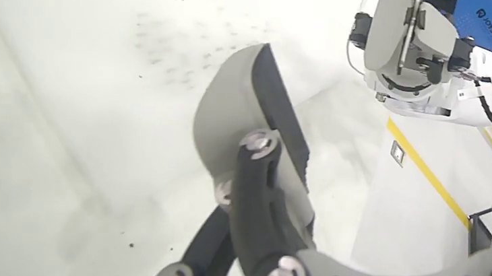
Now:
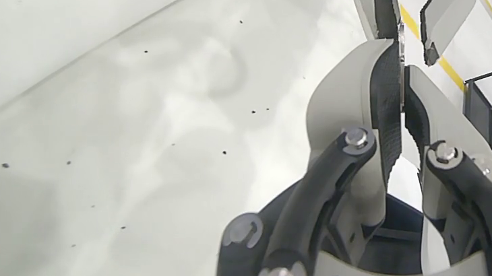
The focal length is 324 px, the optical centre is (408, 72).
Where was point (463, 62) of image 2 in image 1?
[466, 197]
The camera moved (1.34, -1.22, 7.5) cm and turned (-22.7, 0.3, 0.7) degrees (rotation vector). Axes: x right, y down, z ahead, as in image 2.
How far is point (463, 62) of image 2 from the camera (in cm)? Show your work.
Same point in image 1: (466, 197)
Lens distortion: small
With the camera's turn undone = (466, 197) rotated by (22.7, -0.3, -0.7) degrees = (461, 62)
Shift in x = 461 - 463 = -2 px, too small to triangulate
Estimated depth ≈ 288.1 cm
